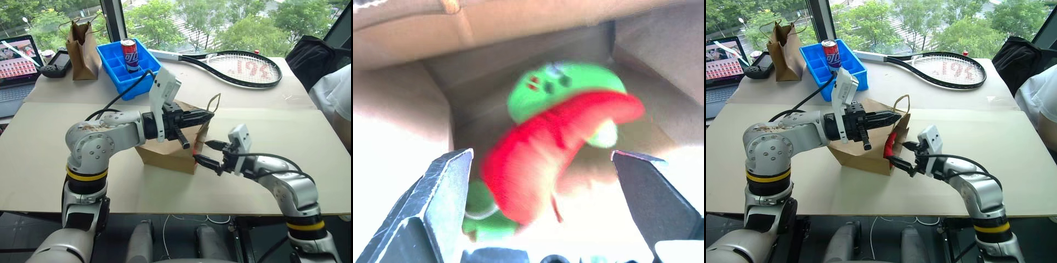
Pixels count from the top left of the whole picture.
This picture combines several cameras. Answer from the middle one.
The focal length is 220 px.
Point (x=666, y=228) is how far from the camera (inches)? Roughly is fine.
3 inches.
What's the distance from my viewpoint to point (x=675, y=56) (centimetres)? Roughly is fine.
23 centimetres.
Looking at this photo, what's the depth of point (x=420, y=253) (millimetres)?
61 millimetres.
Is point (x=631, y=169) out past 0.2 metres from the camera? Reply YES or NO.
NO.
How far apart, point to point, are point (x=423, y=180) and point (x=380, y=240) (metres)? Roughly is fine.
0.02 metres.
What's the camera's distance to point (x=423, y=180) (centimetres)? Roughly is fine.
7 centimetres.
